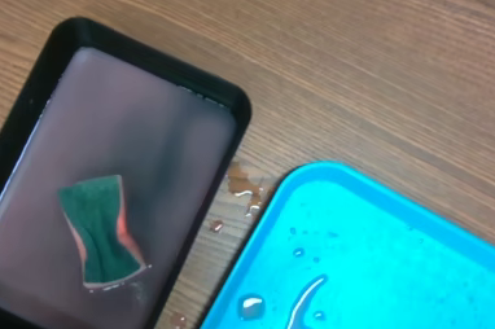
What's the grasp width for the green sponge @ 91,200? (Unit: cm) Format: JSON -> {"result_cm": 4.5}
Work out how far the black tray @ 77,35 is from the green sponge @ 91,200. (Unit: cm) Format: JSON -> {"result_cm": 15.4}
The green sponge @ 91,200 is how far from the camera? (Unit: cm) Format: JSON -> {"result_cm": 35.6}
What's the distance to the black tray @ 77,35 from the camera position? (Unit: cm) Format: JSON -> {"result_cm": 38.1}
